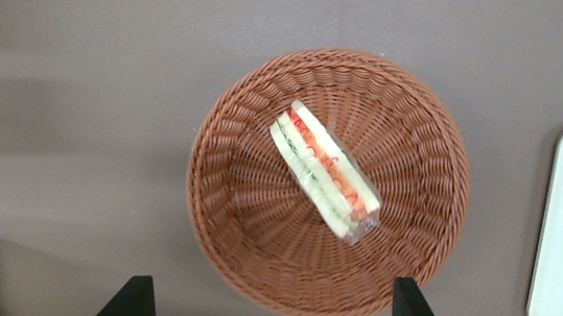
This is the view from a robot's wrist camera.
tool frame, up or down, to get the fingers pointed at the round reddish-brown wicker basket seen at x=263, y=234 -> down
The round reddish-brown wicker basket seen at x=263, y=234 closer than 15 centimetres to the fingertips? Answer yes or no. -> no
